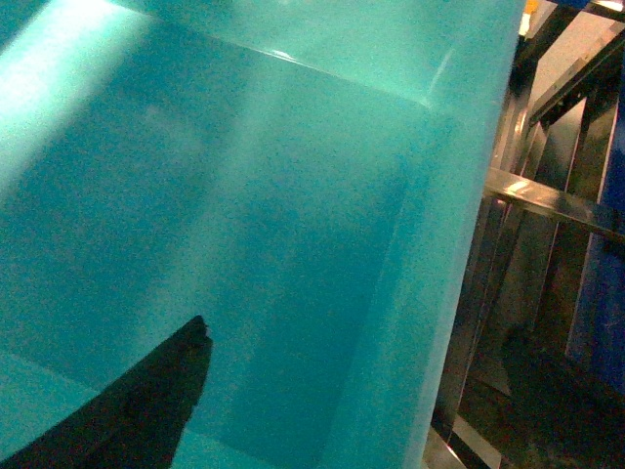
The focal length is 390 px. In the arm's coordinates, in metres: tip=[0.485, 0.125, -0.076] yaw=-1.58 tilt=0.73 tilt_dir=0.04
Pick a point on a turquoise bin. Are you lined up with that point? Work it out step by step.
Turquoise bin: at (264, 168)
Spot straight below the gripper: (347, 325)
Offset right in the picture ≈ -0.044 m
Offset up in the picture ≈ 0.081 m
Picture right, in the arm's axes = (cos(yaw), sin(yaw)) = (cos(-1.58), sin(-1.58)) = (-0.009, -1.000)
Picture up, in the arm's axes = (-sin(yaw), cos(yaw)) = (1.000, -0.009)
Move = offset right · picture right + offset up · picture up = -0.044 · (-0.009, -1.000) + 0.081 · (1.000, -0.009) = (0.081, 0.043) m
Goal = tip + move = (0.485, 0.125) + (0.081, 0.043) = (0.566, 0.168) m
Length of the move = √(0.081² + 0.043²) = 0.092 m
Lined up (within 0.02 m)? 0.092 ≥ 0.02, so no
